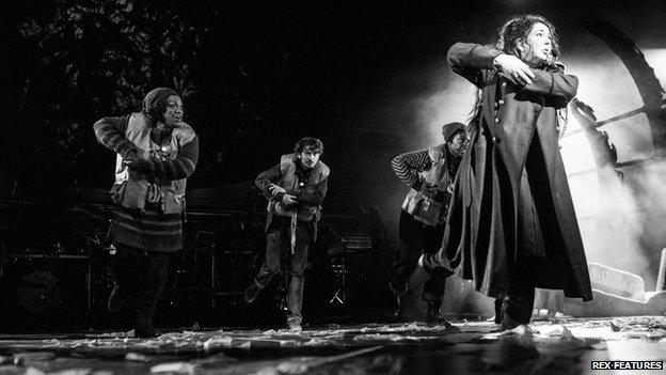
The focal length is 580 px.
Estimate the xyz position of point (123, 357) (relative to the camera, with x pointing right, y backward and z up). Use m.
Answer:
(-0.84, -2.30, -0.68)

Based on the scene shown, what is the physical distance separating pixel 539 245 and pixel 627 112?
514 cm

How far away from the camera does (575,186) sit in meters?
8.26

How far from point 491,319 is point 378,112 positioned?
4.64 metres

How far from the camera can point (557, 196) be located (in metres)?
3.15

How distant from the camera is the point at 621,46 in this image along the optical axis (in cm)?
721

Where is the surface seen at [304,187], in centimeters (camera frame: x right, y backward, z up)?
(-26, -525, 0)

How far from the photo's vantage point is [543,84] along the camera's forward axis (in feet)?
10.2

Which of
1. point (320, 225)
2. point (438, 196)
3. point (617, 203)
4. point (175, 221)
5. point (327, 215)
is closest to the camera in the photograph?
point (175, 221)

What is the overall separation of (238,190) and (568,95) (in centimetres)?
916

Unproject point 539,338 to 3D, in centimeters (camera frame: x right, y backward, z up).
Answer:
(105, -293, -76)

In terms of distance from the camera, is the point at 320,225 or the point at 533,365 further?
the point at 320,225

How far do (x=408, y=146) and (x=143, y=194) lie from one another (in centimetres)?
729

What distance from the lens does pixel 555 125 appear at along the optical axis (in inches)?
130

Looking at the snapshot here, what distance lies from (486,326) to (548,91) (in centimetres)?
236

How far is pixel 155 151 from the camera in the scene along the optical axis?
3.82m

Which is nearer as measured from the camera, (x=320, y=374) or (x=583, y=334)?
(x=320, y=374)

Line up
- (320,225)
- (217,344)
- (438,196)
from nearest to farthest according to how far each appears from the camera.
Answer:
(217,344) < (438,196) < (320,225)

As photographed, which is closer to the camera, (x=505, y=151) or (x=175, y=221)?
(x=505, y=151)

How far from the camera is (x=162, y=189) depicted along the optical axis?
3814 mm

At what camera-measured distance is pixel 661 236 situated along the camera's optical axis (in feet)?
22.3

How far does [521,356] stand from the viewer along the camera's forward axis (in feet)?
6.74

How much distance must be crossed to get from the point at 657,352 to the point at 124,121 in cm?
333
